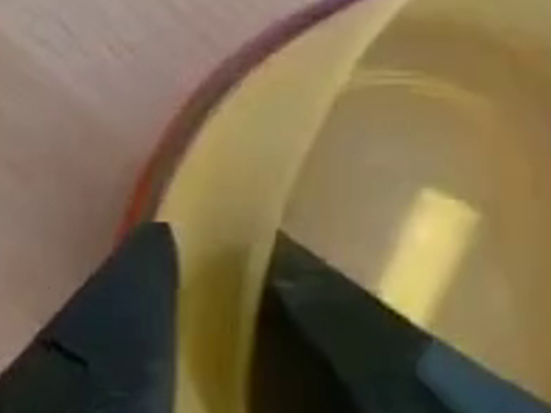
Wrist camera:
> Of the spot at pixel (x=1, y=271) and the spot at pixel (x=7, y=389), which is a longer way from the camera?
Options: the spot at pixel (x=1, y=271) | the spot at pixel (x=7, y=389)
the spot at pixel (x=1, y=271)
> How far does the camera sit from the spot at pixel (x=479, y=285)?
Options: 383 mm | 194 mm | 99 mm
194 mm
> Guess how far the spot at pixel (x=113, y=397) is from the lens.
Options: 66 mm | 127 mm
66 mm
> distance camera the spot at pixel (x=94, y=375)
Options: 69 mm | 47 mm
69 mm
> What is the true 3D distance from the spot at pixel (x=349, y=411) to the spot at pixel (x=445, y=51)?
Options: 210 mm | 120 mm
120 mm
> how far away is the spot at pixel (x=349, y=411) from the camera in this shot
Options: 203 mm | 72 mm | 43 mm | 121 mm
72 mm
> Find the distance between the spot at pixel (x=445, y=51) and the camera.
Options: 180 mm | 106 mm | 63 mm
180 mm
